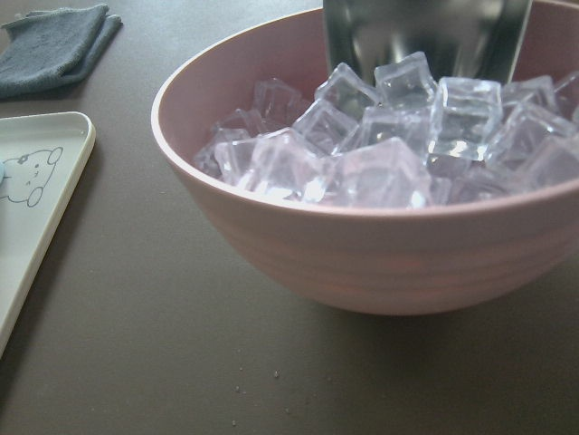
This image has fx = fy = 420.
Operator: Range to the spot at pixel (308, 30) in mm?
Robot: 230
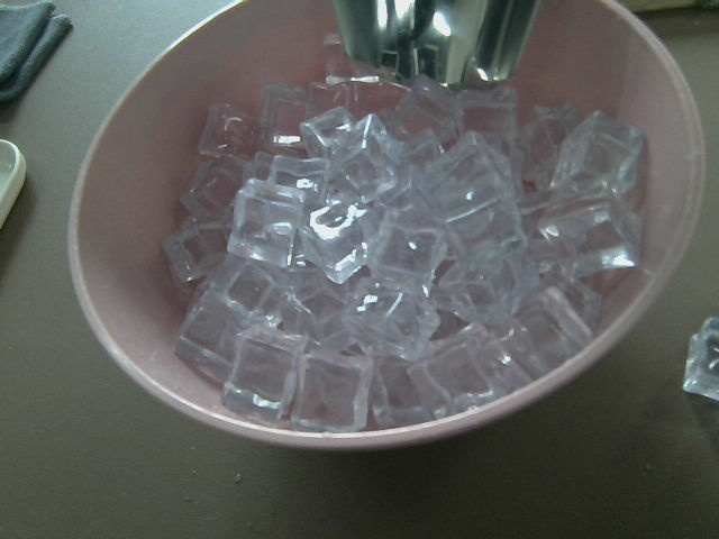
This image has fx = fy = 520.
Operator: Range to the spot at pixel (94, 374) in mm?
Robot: 258
